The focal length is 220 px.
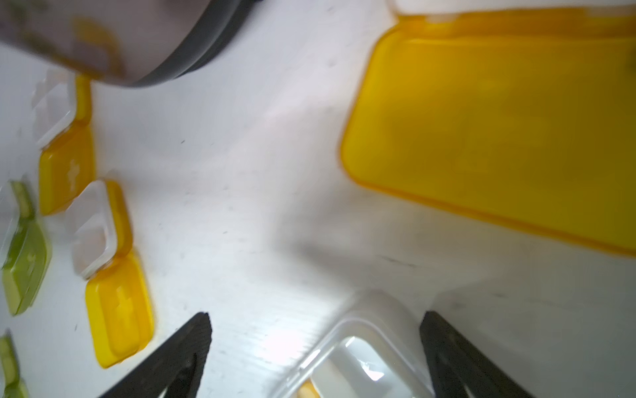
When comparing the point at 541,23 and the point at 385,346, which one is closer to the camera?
the point at 541,23

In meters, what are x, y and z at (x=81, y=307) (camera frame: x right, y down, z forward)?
(-0.235, 0.104, 0.223)

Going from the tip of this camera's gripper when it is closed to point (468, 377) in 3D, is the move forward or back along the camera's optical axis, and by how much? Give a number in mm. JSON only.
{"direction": "back", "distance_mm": 27}

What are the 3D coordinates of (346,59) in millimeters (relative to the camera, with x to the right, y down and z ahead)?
(16, -68, 118)

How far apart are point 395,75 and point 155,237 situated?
0.199 metres

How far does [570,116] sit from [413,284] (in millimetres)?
79

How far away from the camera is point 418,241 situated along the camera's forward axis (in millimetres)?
101

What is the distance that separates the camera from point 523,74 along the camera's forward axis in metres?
0.081

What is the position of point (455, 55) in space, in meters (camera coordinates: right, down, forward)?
(0.057, -0.053, 0.091)

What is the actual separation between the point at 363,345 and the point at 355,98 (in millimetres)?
115

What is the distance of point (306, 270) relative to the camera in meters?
0.123

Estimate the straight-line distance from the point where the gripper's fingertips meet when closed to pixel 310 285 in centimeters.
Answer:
2.7

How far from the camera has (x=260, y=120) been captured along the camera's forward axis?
140mm

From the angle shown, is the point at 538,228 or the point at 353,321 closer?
the point at 538,228

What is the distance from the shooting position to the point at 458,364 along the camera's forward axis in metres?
0.072

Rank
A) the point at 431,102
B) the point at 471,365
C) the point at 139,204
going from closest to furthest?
1. the point at 471,365
2. the point at 431,102
3. the point at 139,204

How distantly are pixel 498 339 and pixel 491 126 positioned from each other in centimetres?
7.7

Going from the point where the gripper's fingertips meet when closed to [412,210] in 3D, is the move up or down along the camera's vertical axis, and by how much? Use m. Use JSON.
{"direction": "up", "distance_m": 0.045}

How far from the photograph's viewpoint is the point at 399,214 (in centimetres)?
10.5

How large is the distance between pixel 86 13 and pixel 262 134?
85 mm

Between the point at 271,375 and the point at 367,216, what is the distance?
0.339ft

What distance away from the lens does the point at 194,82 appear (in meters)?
0.166

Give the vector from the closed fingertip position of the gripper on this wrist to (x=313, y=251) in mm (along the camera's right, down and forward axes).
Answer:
(-2, -23, 27)

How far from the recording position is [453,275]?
9.5 centimetres

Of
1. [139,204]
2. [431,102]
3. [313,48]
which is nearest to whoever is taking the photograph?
[431,102]

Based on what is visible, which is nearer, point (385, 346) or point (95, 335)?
point (385, 346)

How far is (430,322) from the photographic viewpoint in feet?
0.292
